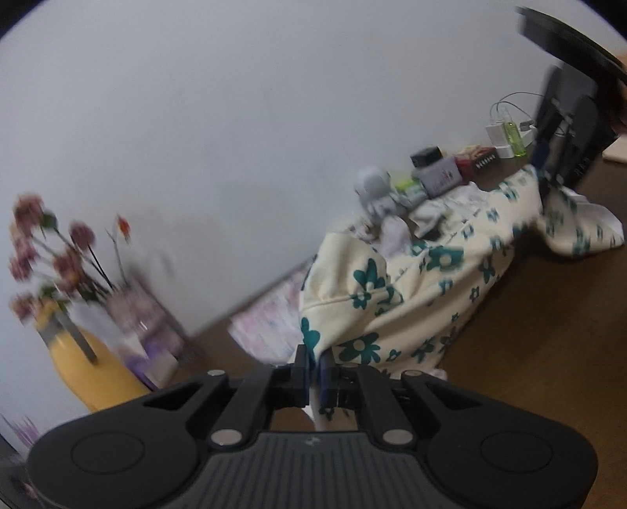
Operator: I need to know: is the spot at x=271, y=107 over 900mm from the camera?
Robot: no
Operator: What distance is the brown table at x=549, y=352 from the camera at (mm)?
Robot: 175mm
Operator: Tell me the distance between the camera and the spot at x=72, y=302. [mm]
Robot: 569mm
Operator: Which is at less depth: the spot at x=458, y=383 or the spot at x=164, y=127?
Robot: the spot at x=458, y=383
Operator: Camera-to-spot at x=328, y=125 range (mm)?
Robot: 626mm
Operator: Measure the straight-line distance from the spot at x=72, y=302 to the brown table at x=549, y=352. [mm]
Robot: 916mm
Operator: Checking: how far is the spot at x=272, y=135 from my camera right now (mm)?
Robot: 626mm
